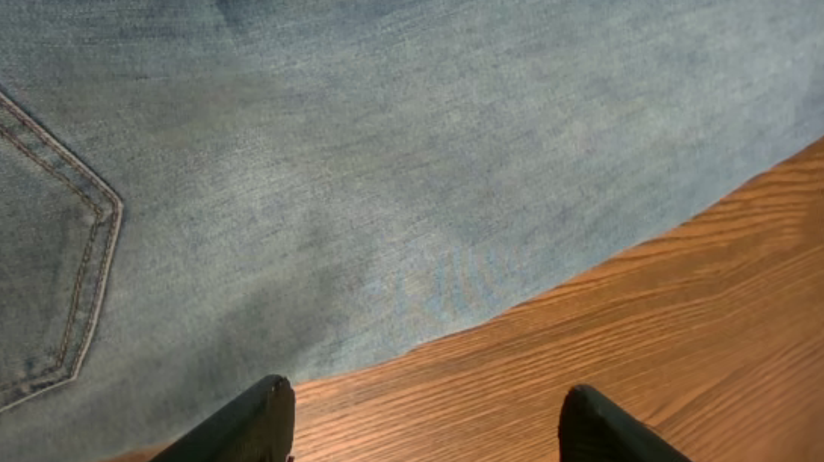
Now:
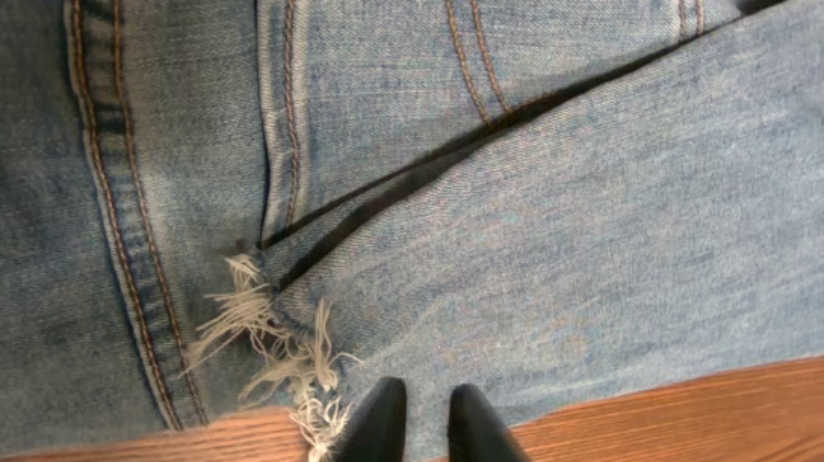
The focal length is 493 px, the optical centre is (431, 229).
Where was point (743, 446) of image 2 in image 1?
out of view
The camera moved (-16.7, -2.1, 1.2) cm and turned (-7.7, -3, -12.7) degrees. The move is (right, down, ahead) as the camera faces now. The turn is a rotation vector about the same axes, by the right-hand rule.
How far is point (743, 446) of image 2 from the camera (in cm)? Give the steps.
In image 1: out of view, so can't triangulate
Estimated depth ≈ 31.3 cm
